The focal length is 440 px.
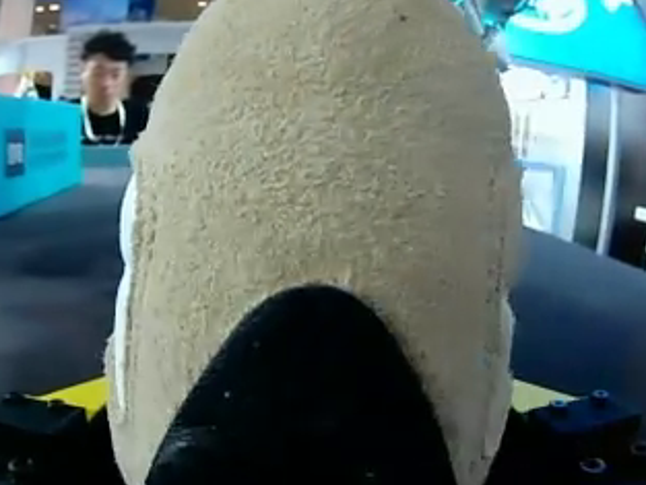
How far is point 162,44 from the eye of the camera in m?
5.346

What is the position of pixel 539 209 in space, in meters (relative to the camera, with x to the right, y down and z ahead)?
(1.498, -0.207, 2.756)

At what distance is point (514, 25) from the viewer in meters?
1.397

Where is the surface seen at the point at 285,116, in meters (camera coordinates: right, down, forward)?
(-0.005, -0.018, 0.062)

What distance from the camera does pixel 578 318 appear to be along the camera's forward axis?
0.241 m

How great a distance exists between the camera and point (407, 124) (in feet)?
0.202

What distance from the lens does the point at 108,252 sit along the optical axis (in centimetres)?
32.5

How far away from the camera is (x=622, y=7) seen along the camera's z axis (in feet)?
4.641

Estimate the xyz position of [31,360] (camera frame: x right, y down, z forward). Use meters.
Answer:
(-0.129, 0.055, 0.159)

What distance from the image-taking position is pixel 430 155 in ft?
0.205

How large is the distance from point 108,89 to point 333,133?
1.600 meters

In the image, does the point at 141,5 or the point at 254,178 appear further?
the point at 141,5

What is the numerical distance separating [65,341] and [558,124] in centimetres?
356.8

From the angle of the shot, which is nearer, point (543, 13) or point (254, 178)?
point (254, 178)

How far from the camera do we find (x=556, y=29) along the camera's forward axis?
4.610ft

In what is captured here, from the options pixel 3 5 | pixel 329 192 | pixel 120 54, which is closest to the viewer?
pixel 329 192

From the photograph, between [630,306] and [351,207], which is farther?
[630,306]

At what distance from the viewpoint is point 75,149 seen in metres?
0.632

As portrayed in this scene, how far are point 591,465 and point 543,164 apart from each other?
2.732 metres

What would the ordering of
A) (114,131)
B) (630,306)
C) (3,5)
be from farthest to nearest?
(3,5) → (114,131) → (630,306)

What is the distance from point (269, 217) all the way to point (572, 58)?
1.845 m

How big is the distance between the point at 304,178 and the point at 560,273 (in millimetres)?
346

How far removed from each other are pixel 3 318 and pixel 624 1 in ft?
7.448
